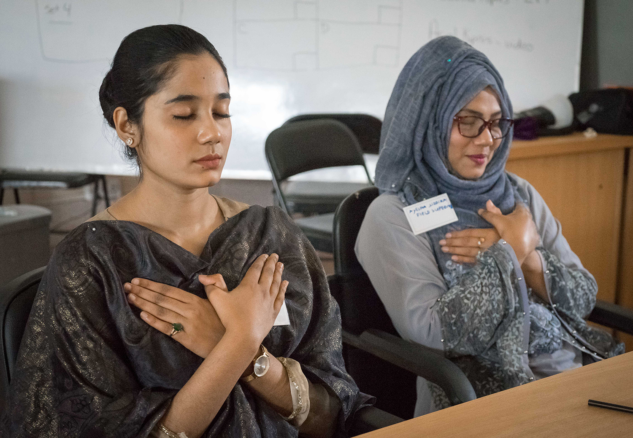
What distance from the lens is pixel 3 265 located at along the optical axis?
8.57ft

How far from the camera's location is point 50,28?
2.92 m

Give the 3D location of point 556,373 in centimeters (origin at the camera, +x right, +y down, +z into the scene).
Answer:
(61, 39, 141)

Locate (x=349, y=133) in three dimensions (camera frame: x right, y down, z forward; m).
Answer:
(0.14, -0.38, 2.43)

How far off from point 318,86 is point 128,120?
229cm

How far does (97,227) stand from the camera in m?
0.95

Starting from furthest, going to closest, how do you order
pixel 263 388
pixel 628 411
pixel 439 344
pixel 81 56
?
1. pixel 81 56
2. pixel 439 344
3. pixel 263 388
4. pixel 628 411

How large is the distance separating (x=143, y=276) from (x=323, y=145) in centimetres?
148

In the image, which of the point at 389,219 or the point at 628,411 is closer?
the point at 628,411

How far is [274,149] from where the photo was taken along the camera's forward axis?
2217 millimetres

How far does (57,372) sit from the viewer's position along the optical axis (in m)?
0.86

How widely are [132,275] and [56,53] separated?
8.15ft

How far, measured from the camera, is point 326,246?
2436 mm

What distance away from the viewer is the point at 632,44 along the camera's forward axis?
9.94 ft

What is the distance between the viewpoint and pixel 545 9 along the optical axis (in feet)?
10.6

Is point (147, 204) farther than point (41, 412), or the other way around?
point (147, 204)

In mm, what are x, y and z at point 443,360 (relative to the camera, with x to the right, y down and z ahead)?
(279, 310, 1213)

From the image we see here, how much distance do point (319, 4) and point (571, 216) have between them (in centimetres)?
173

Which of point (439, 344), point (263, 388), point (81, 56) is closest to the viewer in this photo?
point (263, 388)

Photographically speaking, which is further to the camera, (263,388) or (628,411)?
(263,388)

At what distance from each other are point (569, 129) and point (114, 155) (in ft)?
7.90

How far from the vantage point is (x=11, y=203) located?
3.50 meters

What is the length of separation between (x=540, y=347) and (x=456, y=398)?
40 cm
